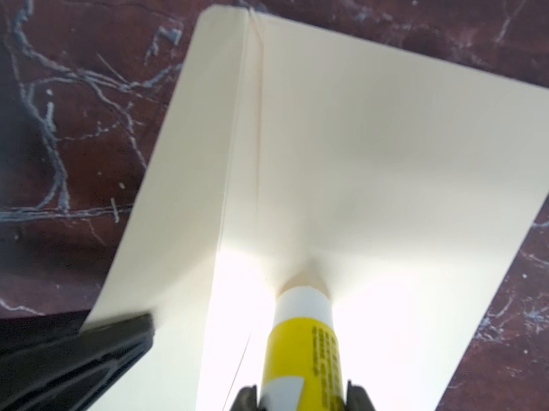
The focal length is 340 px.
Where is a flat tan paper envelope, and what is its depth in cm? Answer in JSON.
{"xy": [374, 148], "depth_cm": 11.4}
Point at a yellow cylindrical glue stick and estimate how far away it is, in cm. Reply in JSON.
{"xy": [302, 358], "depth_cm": 9.7}
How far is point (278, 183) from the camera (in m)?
0.12
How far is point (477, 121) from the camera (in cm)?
11.1
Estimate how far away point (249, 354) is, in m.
0.15
